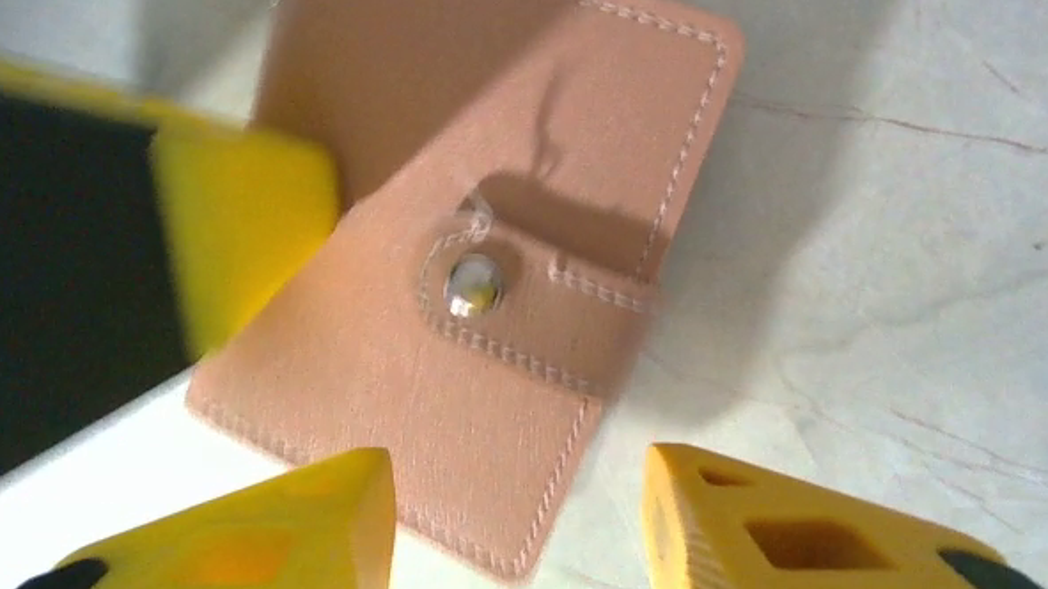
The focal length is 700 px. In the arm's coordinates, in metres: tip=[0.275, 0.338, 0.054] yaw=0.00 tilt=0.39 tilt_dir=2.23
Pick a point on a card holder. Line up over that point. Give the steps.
Card holder: pixel (516, 112)
Spot straight below the gripper: (554, 405)
Error right in the image ≈ -0.006 m
Error up in the image ≈ 0.049 m
Image right, in the arm's axes = (cos(yaw), sin(yaw)) = (cos(0.00), sin(0.00)) = (1.000, 0.000)
Image up, in the arm's axes = (-sin(yaw), cos(yaw)) = (0.000, 1.000)
Move = error right * image right + error up * image up = -0.006 * (1.000, 0.000) + 0.049 * (0.000, 1.000) = (-0.006, 0.049) m
New position = tip + move = (0.275, 0.338) + (-0.006, 0.049) = (0.269, 0.387) m
Distance to move = sqrt((-0.006)^2 + 0.049^2) = 0.049 m
Lined up before moving (within 0.02 m)? 0.049 >= 0.02, so no
